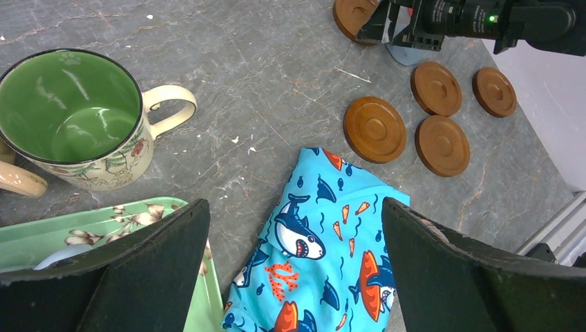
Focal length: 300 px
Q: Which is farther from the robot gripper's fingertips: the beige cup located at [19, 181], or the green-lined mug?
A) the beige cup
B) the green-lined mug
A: B) the green-lined mug
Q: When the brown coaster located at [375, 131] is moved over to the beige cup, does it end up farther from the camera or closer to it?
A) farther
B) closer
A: B) closer
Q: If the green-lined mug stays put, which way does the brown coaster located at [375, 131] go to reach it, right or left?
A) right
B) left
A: B) left
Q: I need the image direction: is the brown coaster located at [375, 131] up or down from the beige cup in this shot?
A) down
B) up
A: B) up
